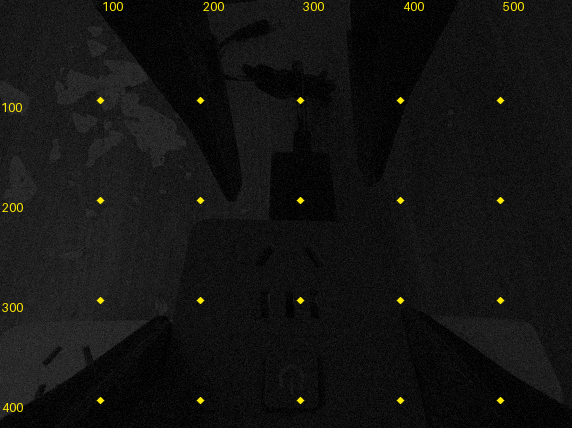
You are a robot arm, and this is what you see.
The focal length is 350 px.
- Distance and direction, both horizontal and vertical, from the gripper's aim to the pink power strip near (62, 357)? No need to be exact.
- Left 9 cm, down 4 cm
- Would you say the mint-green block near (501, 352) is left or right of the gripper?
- Right
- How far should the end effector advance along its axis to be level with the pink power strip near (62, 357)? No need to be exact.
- 3 cm
